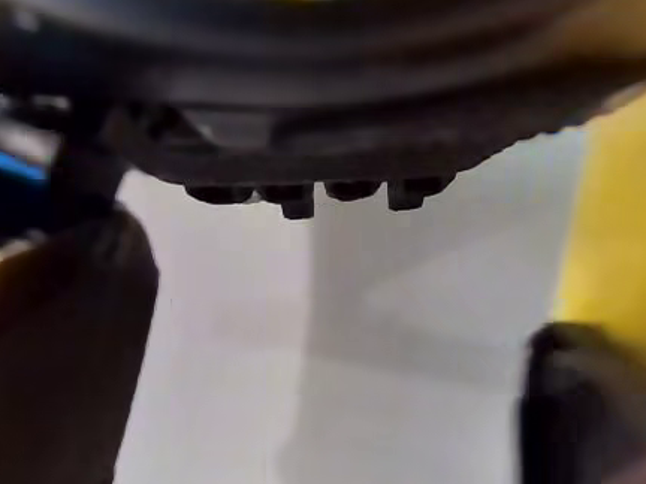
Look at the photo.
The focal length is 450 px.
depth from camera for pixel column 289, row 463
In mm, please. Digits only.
182
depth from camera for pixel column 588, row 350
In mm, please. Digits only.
103
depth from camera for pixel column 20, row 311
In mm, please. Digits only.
47
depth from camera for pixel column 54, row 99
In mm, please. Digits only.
53
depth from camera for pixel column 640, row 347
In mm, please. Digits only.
114
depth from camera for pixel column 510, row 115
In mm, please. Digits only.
65
